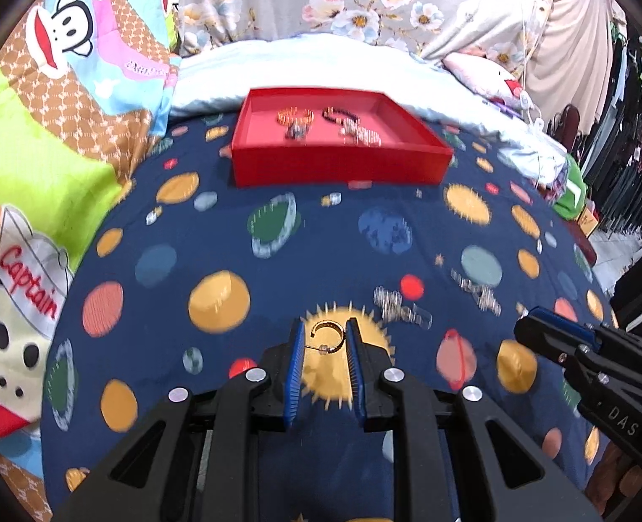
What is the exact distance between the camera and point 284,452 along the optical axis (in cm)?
11.5

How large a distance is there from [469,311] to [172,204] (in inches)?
11.59

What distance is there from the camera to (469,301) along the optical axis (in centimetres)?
18.9

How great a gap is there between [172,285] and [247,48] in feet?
3.320

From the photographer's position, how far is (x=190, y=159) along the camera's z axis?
28.6 centimetres

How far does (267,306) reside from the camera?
0.173 metres

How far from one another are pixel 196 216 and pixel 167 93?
13.05 inches

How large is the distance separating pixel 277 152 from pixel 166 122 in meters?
0.296

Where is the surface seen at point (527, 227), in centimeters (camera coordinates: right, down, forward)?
(28.1, -4.5, 26.6)

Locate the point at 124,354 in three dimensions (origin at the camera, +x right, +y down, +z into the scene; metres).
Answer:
(-0.138, 0.066, 0.134)

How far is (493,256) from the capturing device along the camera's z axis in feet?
0.734

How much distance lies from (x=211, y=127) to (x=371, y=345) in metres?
0.405

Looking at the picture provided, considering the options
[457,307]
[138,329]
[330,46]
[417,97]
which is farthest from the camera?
[330,46]

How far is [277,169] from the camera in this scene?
0.239 metres

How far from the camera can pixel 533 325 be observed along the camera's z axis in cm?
10.9

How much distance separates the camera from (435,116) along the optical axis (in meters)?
0.438

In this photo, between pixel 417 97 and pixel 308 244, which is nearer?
pixel 308 244

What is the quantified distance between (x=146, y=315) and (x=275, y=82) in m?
0.467

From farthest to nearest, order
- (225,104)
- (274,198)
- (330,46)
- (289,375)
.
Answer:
(330,46) > (225,104) > (274,198) > (289,375)

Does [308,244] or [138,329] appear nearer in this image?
[138,329]

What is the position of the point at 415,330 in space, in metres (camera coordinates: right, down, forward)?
(0.067, 0.050, 0.171)

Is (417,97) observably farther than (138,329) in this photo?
Yes

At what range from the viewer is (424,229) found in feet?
0.774
